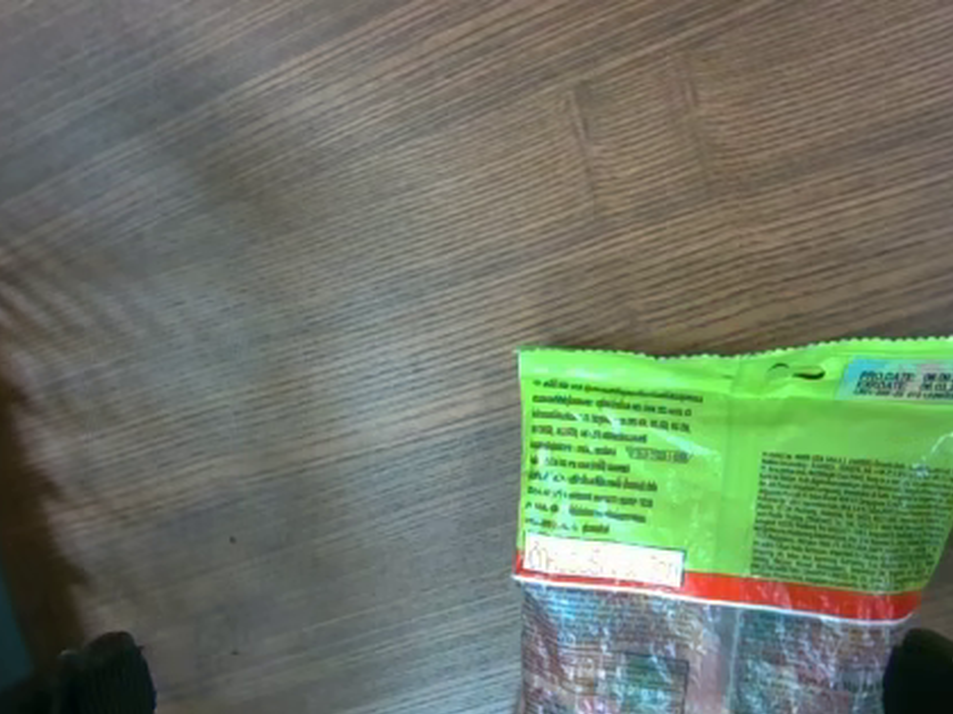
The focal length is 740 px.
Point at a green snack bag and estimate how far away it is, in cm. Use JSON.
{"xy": [740, 487], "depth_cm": 22.1}
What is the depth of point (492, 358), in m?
0.256
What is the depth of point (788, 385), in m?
0.217
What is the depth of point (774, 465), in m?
0.219
